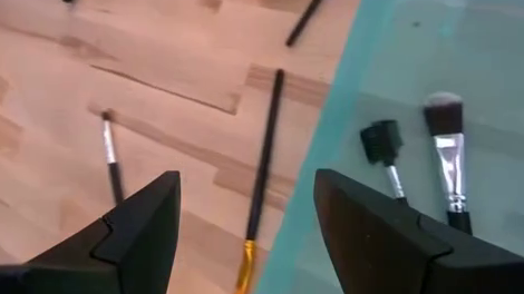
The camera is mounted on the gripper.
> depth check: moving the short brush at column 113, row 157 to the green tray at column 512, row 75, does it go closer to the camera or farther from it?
closer
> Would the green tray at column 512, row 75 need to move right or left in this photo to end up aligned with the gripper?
left
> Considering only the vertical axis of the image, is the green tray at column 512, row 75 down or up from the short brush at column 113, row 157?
up
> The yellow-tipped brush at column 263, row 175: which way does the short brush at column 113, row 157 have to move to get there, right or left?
right
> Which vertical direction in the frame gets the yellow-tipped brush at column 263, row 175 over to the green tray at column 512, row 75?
up
